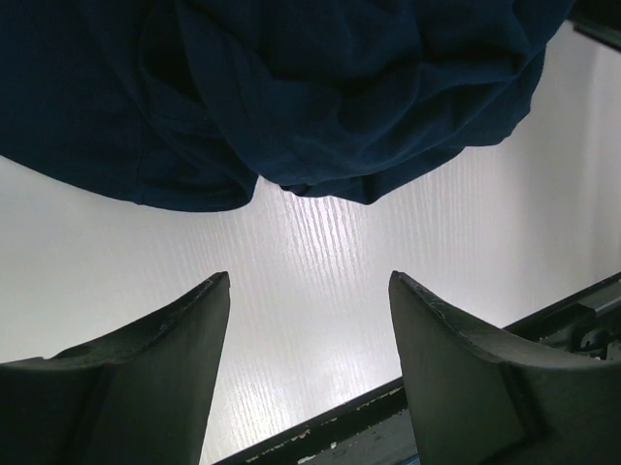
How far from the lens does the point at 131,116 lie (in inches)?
7.55

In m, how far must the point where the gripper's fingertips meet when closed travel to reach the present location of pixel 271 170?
0.051

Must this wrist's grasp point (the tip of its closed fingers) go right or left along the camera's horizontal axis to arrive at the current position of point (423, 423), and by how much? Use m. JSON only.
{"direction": "right", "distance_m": 0.034}

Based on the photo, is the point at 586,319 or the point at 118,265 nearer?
the point at 118,265

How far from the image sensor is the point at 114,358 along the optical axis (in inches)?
2.70

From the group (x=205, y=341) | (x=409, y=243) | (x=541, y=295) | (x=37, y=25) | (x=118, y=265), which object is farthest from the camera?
(x=541, y=295)

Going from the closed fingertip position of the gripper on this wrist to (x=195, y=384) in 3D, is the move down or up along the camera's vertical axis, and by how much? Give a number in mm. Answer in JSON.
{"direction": "down", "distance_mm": 26}

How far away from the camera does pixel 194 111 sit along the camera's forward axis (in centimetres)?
19.5

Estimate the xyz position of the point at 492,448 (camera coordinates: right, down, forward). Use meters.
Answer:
(0.034, 0.041, 0.071)

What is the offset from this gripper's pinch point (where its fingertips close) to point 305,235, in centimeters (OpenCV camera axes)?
(-0.2, -1.4, 9.9)

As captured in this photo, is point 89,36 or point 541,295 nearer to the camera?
point 89,36

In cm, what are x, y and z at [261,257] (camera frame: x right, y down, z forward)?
(-3.1, 1.7, 24.1)

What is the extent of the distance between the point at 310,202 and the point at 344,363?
5.19 inches

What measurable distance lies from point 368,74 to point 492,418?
0.433ft

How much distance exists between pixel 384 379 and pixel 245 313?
5.51 inches

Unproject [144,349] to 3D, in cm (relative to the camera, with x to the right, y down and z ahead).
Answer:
(-3.4, 2.4, 7.7)

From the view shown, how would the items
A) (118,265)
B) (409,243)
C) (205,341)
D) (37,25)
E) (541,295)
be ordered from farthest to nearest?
(541,295)
(409,243)
(118,265)
(37,25)
(205,341)

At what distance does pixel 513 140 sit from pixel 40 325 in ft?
1.110

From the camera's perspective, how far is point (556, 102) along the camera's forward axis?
0.300m

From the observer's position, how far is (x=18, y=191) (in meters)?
0.184

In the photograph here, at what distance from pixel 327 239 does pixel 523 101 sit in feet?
0.479

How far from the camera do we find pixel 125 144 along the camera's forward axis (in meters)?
0.195

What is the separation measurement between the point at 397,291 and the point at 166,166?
138mm

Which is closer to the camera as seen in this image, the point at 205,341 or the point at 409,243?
the point at 205,341

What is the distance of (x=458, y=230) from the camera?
0.298 meters

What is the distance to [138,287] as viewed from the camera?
0.715 ft

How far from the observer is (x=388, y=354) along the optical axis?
305mm
